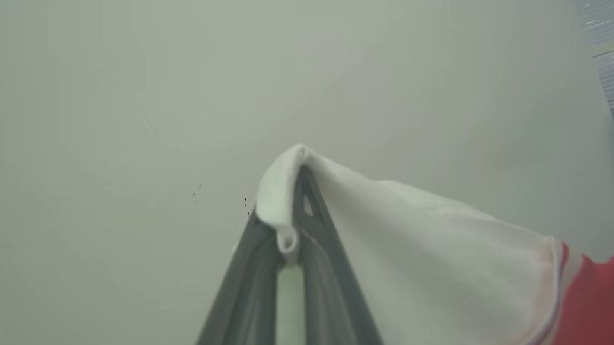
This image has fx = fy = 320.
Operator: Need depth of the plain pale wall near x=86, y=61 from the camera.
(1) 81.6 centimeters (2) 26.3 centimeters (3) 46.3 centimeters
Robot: 3
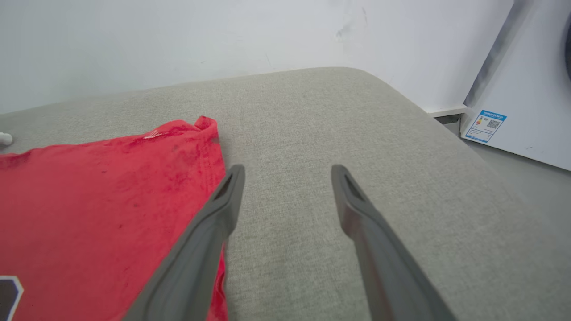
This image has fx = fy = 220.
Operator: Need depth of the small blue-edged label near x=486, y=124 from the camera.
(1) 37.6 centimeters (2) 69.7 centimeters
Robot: 2
